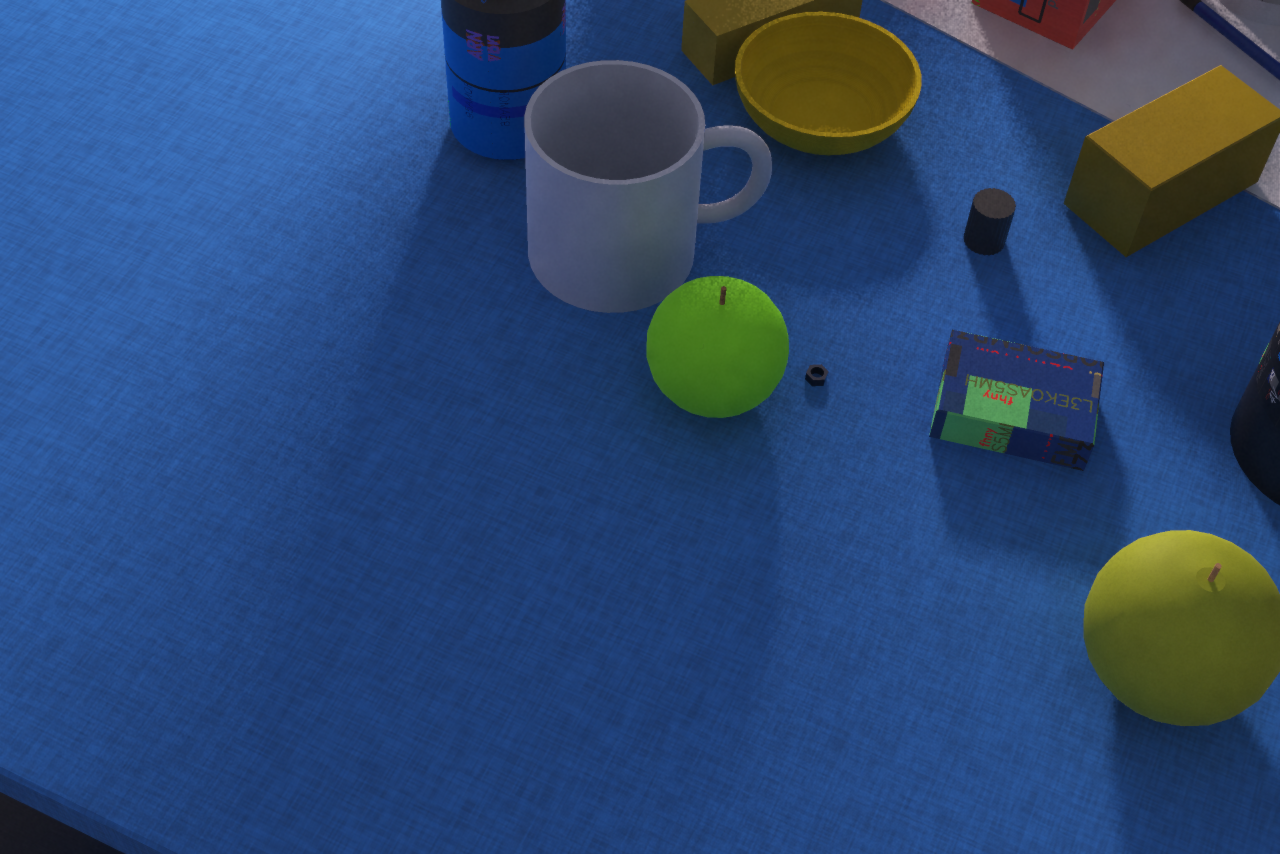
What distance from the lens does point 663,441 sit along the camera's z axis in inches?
31.68

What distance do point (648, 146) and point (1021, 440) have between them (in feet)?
0.789

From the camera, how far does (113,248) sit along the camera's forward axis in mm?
867

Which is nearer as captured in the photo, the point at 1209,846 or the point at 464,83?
the point at 1209,846

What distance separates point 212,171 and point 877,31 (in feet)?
1.209

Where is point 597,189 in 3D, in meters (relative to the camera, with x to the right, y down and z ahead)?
(-0.020, -0.109, 0.785)

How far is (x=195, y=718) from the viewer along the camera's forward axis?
0.709m

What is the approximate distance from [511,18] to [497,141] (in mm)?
82

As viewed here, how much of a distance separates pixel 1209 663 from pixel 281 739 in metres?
0.375

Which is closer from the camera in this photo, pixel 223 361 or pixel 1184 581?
pixel 1184 581

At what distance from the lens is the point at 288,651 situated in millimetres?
730

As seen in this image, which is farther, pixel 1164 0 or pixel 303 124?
pixel 1164 0

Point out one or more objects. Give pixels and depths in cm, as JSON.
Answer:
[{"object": "box", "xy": [1018, 400], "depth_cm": 79.9}, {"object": "cap", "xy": [989, 221], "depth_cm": 86.5}]

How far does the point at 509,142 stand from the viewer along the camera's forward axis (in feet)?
2.944

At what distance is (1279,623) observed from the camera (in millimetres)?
682

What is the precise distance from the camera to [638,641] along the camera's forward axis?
0.739 meters

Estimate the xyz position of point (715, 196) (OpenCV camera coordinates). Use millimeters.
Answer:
(40, -122, 904)

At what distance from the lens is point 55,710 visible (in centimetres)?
70.9
